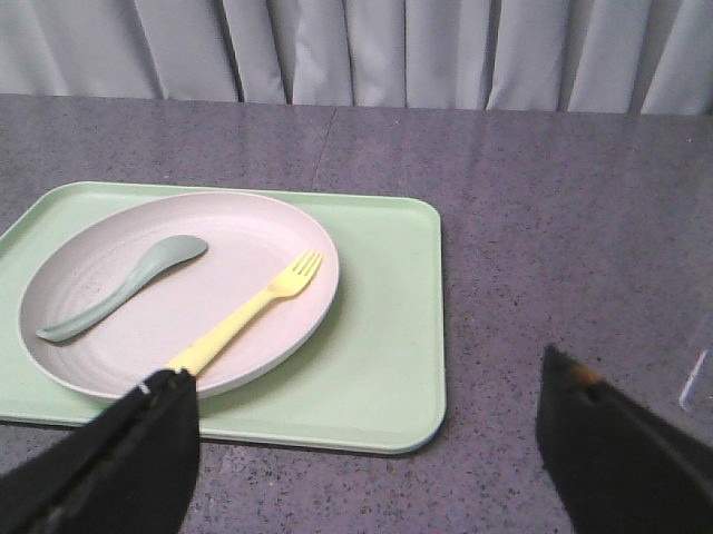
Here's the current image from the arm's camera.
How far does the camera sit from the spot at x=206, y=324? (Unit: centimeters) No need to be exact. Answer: 40
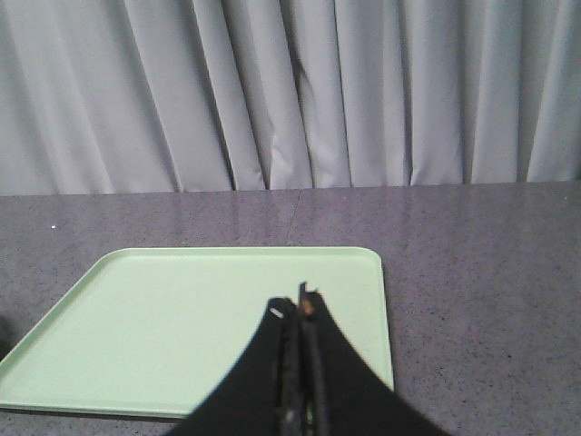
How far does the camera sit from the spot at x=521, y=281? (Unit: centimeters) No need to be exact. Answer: 51
